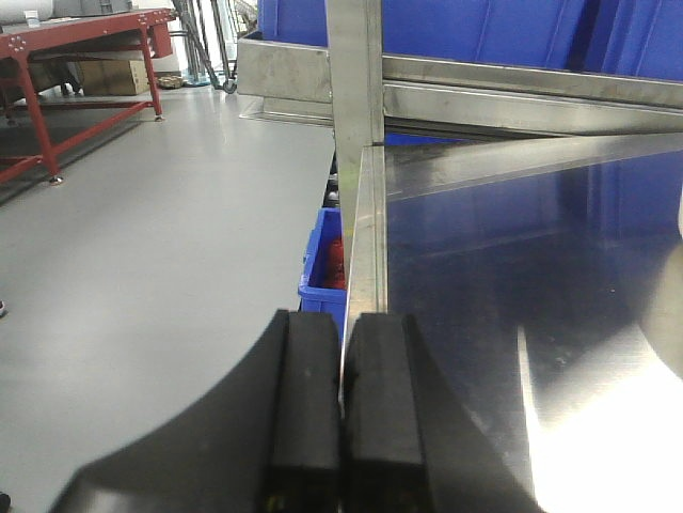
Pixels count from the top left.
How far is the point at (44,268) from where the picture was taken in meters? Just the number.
1.90
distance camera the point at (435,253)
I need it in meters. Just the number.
0.42
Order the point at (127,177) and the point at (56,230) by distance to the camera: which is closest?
point at (56,230)
